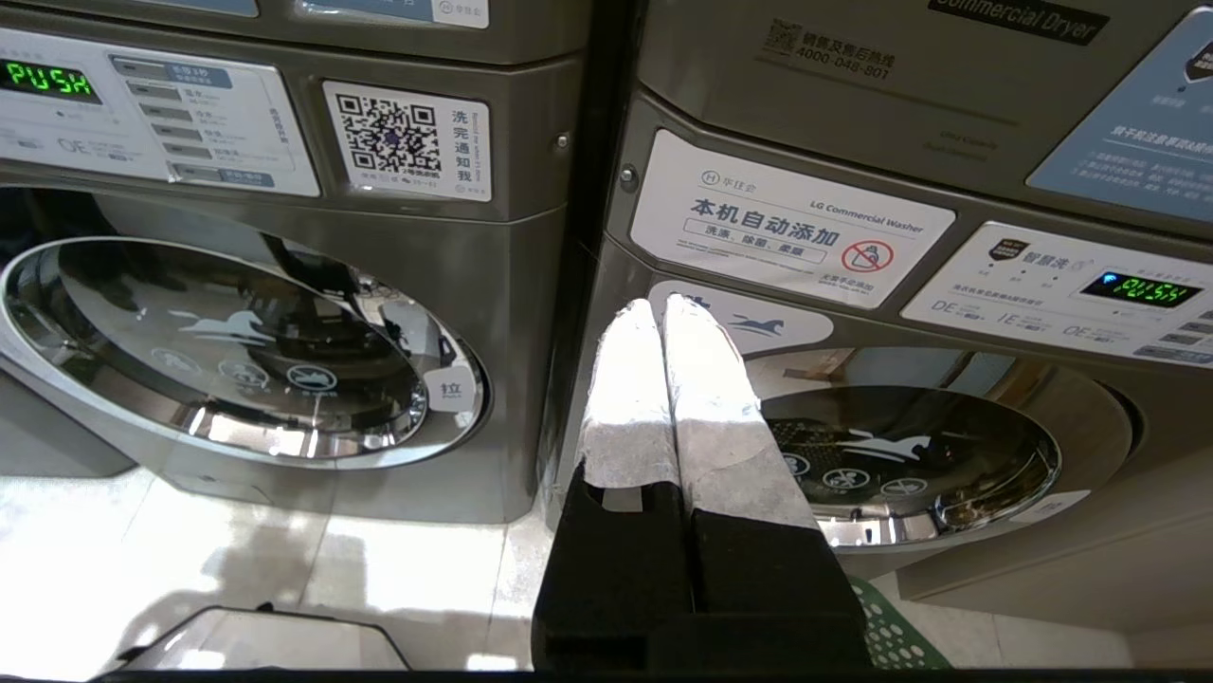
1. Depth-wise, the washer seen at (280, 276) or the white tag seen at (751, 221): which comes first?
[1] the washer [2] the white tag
[2]
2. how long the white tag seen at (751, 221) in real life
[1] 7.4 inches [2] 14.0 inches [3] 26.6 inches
[1]
